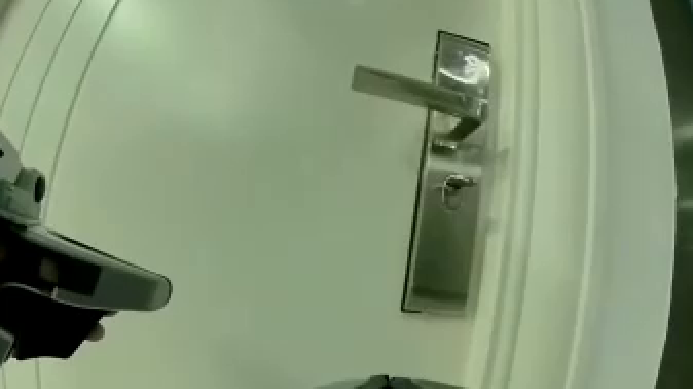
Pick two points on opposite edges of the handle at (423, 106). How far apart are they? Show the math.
Physical size ≈ 12.5 cm
Endpoints: (351, 87), (481, 122)
Apparent size = √((481 − 351)² + (122 − 87)²) = 135 px
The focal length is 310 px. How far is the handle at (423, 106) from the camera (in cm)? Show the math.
Distance from the camera = focal length × physical size / apparent size = 310 × 12.5 / 135 = 28.7 cm
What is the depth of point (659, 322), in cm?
34.2
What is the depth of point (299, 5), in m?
0.321
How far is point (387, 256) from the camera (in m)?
0.322
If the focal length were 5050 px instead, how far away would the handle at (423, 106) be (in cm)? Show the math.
Distance from the camera = focal length × physical size / apparent size = 5050 × 12.5 / 135 = 467.6 cm
